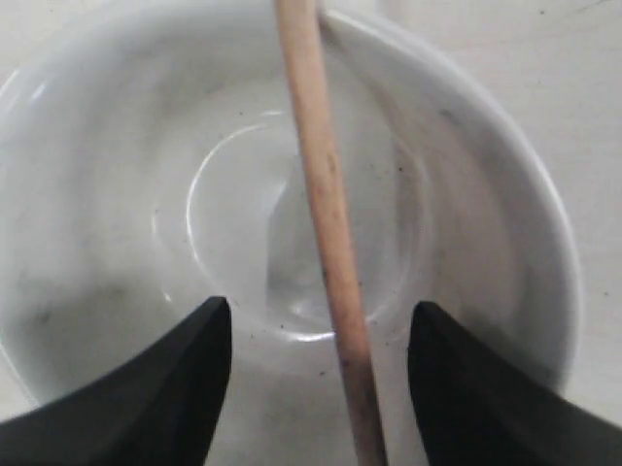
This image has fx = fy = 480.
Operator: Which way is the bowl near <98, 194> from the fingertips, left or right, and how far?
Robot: left: 0.060 meters
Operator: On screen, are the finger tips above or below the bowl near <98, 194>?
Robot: below
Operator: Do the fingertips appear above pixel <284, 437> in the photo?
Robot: yes
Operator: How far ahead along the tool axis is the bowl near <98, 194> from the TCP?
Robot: 0.027 meters
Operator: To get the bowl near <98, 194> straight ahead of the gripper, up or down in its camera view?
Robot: up
